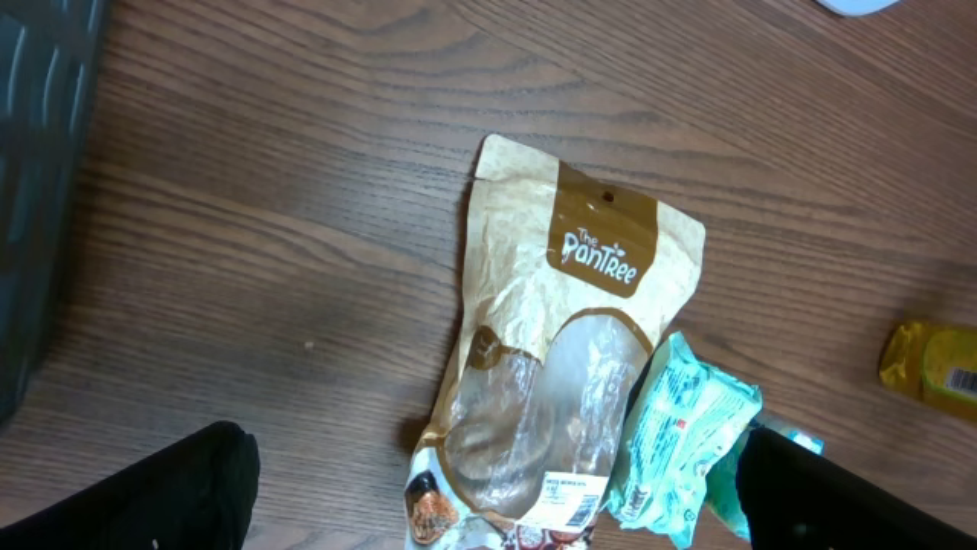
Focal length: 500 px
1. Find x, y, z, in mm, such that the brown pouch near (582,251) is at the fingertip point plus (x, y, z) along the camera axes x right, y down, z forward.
[49, -46, 167]
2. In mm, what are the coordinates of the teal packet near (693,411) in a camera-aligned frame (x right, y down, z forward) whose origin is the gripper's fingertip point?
[123, 48, 201]
